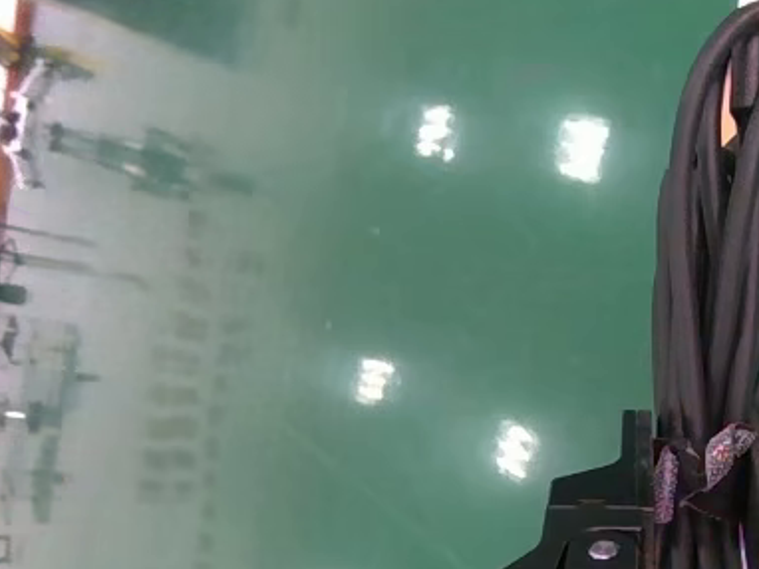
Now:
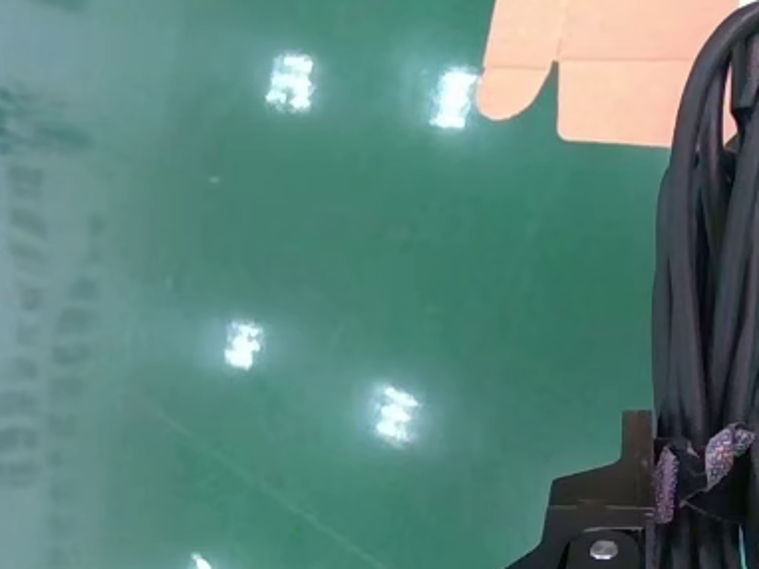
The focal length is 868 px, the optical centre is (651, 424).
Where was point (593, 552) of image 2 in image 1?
on the gripper
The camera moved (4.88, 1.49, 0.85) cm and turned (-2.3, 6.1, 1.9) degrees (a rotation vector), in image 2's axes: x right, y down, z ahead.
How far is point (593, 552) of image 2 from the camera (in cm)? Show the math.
Same point in image 1: it moves with the camera, so can't triangulate
Depth ≈ 12.1 cm
